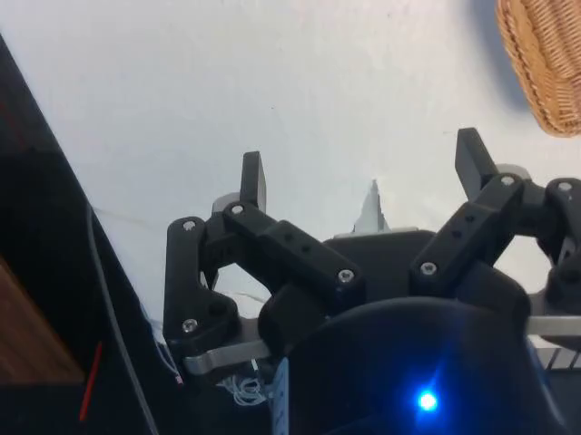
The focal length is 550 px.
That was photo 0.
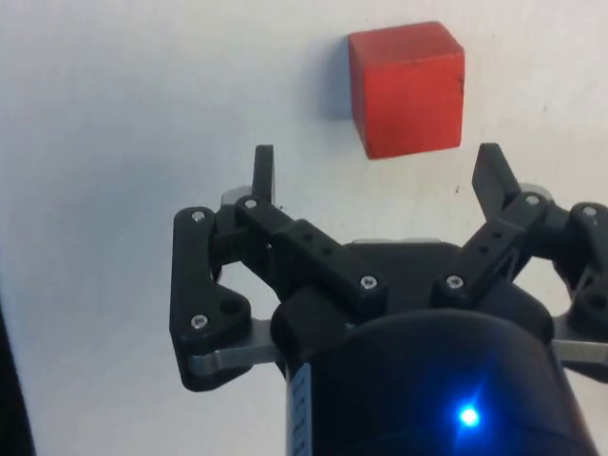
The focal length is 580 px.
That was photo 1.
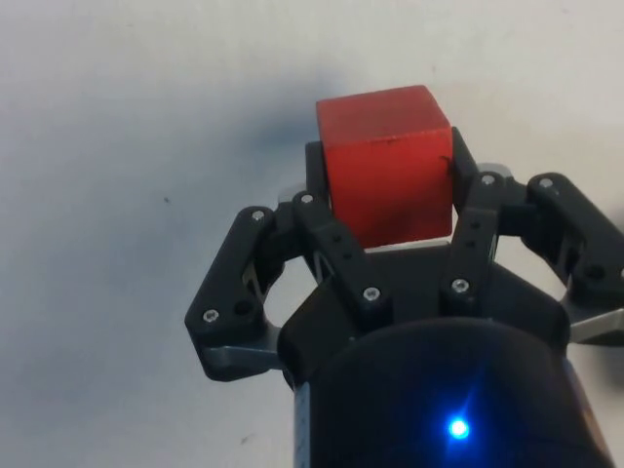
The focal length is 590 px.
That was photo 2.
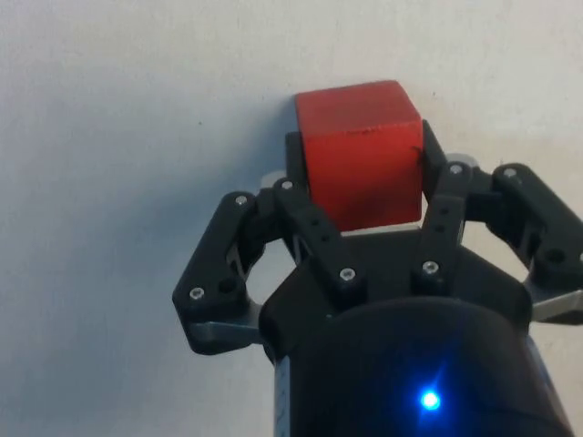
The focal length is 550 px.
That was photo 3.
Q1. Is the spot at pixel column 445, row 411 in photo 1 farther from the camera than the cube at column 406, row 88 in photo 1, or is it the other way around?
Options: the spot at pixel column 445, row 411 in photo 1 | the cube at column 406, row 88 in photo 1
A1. the cube at column 406, row 88 in photo 1

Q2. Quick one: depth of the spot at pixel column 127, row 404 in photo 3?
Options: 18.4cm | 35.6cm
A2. 35.6cm

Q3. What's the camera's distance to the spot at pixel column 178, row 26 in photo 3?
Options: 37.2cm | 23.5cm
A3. 23.5cm

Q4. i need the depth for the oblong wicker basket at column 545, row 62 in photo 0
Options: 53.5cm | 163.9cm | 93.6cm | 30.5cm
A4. 53.5cm

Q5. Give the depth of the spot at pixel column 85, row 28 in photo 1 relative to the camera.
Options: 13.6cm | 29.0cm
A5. 29.0cm

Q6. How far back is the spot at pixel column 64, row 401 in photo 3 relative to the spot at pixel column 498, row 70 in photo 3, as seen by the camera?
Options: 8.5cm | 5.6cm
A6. 8.5cm

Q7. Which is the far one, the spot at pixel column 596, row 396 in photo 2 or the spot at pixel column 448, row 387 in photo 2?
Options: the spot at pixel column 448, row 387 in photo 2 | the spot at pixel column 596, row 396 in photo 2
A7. the spot at pixel column 596, row 396 in photo 2

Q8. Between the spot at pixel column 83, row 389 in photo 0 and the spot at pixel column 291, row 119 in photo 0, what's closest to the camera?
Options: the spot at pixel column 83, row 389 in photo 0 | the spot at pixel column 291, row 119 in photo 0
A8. the spot at pixel column 291, row 119 in photo 0

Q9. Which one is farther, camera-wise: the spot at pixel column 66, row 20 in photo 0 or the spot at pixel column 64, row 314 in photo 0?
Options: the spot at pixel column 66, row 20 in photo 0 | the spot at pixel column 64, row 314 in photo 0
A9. the spot at pixel column 64, row 314 in photo 0

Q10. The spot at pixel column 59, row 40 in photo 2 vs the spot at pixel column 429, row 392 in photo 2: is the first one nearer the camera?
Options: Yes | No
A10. No

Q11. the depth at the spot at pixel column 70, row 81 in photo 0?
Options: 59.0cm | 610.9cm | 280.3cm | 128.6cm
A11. 59.0cm

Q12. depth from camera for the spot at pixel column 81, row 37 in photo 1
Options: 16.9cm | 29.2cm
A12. 29.2cm

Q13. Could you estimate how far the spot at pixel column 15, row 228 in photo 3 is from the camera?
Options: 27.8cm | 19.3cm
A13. 27.8cm

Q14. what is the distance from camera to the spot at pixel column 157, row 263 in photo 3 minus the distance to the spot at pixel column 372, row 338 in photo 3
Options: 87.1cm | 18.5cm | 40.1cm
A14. 18.5cm

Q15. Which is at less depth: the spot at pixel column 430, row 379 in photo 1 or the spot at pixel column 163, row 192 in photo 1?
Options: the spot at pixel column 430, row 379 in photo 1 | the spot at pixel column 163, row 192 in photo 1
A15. the spot at pixel column 430, row 379 in photo 1

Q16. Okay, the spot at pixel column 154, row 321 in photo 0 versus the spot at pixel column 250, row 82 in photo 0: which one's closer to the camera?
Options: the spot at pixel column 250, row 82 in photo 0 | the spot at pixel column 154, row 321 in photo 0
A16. the spot at pixel column 250, row 82 in photo 0

